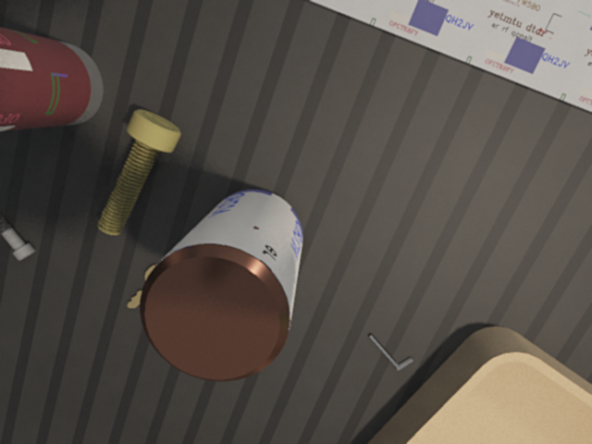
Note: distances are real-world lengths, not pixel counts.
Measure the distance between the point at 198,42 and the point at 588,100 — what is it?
35.86 inches

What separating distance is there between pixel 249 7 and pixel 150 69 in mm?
74

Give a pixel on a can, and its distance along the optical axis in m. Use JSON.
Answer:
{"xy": [227, 289], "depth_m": 0.173}

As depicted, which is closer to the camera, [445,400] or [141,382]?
[445,400]

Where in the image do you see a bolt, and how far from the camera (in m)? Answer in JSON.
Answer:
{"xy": [137, 166], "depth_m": 0.264}

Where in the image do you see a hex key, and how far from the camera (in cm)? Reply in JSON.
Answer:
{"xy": [388, 355], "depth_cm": 31.1}

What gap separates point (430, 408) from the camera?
0.969ft

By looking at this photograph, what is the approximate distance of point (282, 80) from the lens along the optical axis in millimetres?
265

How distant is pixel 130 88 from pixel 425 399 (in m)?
0.298

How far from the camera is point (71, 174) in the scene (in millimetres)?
291

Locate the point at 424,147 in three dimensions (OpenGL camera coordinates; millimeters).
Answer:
(83, 48, -271)

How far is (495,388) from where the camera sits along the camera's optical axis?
31.3 centimetres

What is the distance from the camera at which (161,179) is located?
28.8 centimetres

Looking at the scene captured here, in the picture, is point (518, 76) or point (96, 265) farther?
point (518, 76)

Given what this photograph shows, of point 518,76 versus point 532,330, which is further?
point 518,76

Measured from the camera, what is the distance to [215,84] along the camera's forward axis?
0.269 metres

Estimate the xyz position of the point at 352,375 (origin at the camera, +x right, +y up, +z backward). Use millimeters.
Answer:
(44, -117, -321)

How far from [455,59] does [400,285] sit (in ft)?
0.500

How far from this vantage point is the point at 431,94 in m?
0.262

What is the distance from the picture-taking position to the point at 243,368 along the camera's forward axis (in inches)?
7.19
